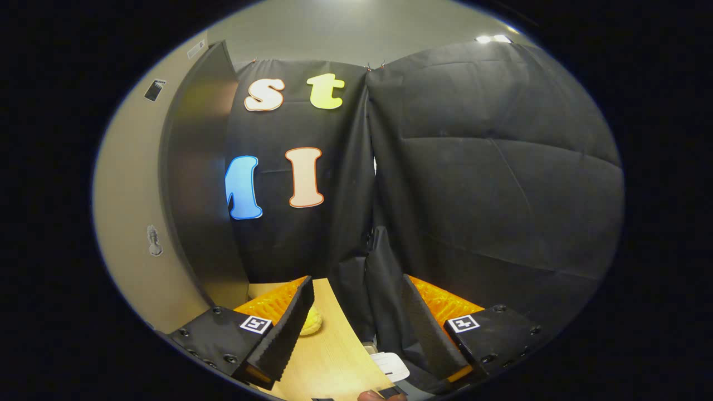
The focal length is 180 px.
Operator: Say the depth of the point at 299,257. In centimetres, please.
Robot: 83.0 centimetres
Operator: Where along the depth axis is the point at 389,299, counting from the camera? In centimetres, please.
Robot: 80.5 centimetres
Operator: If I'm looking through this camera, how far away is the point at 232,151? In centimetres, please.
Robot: 60.7 centimetres
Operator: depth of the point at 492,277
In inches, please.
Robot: 14.8 inches
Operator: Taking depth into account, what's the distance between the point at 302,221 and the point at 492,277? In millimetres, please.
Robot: 809 millimetres
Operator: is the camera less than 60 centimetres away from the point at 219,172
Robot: yes
